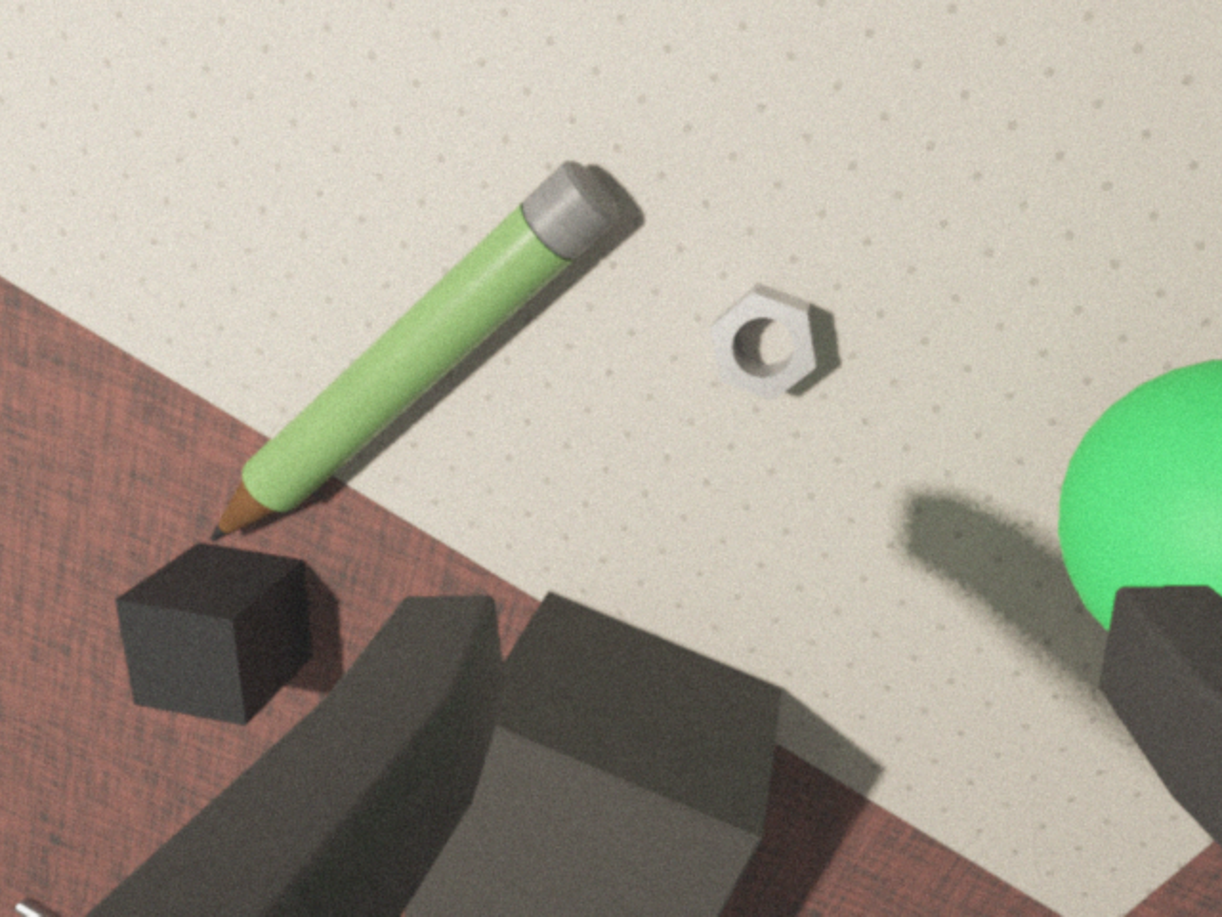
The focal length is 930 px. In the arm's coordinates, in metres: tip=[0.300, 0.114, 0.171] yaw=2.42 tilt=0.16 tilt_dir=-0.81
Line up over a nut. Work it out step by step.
Nut: at (745, 365)
Going straight down, the gripper lands at: (830, 371)
Error right in the image ≈ -0.017 m
Error up in the image ≈ 0.002 m
Image right, in the arm's axes = (cos(yaw), sin(yaw)) = (cos(2.42), sin(2.42)) = (-0.751, 0.661)
Image up, in the arm's axes = (-sin(yaw), cos(yaw)) = (-0.661, -0.751)
Move = error right · image right + error up · image up = -0.017 · (-0.751, 0.661) + 0.002 · (-0.661, -0.751) = (0.011, -0.013) m
New position = tip + move = (0.300, 0.114) + (0.011, -0.013) = (0.311, 0.101) m
Length of the move = √(0.011² + (-0.013)²) = 0.017 m
Lined up already (within 0.02 m)? 0.017 < 0.02, so yes
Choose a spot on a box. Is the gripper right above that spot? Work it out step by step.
Box: at (610, 780)
Going straight down, the gripper lands at: (830, 371)
Error right in the image ≈ -0.038 m
Error up in the image ≈ -0.068 m
Image right, in the arm's axes = (cos(yaw), sin(yaw)) = (cos(2.42), sin(2.42)) = (-0.751, 0.661)
Image up, in the arm's axes = (-sin(yaw), cos(yaw)) = (-0.661, -0.751)
Move = error right · image right + error up · image up = -0.038 · (-0.751, 0.661) + (-0.068) · (-0.661, -0.751) = (0.073, 0.026) m
New position = tip + move = (0.300, 0.114) + (0.073, 0.026) = (0.373, 0.140) m
Length of the move = √(0.073² + 0.026²) = 0.077 m
Lined up (within 0.02 m)? 0.077 ≥ 0.02, so no
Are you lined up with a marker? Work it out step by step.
Marker: at (426, 342)
Going straight down, the gripper lands at: (830, 371)
Error right in the image ≈ -0.082 m
Error up in the image ≈ 0.008 m
Image right, in the arm's axes = (cos(yaw), sin(yaw)) = (cos(2.42), sin(2.42)) = (-0.751, 0.661)
Image up, in the arm's axes = (-sin(yaw), cos(yaw)) = (-0.661, -0.751)
Move = error right · image right + error up · image up = -0.082 · (-0.751, 0.661) + 0.008 · (-0.661, -0.751) = (0.056, -0.060) m
New position = tip + move = (0.300, 0.114) + (0.056, -0.060) = (0.356, 0.054) m
Length of the move = √(0.056² + (-0.060)²) = 0.082 m
Lined up (within 0.02 m)? 0.082 ≥ 0.02, so no
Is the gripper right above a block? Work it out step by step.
Block: at (216, 633)
Going straight down, the gripper lands at: (830, 371)
Error right in the image ≈ -0.135 m
Error up in the image ≈ -0.057 m
Image right, in the arm's axes = (cos(yaw), sin(yaw)) = (cos(2.42), sin(2.42)) = (-0.751, 0.661)
Image up, in the arm's axes = (-sin(yaw), cos(yaw)) = (-0.661, -0.751)
Move = error right · image right + error up · image up = -0.135 · (-0.751, 0.661) + (-0.057) · (-0.661, -0.751) = (0.139, -0.046) m
New position = tip + move = (0.300, 0.114) + (0.139, -0.046) = (0.439, 0.068) m
Length of the move = √(0.139² + (-0.046)²) = 0.146 m
Lined up (within 0.02 m)? 0.146 ≥ 0.02, so no
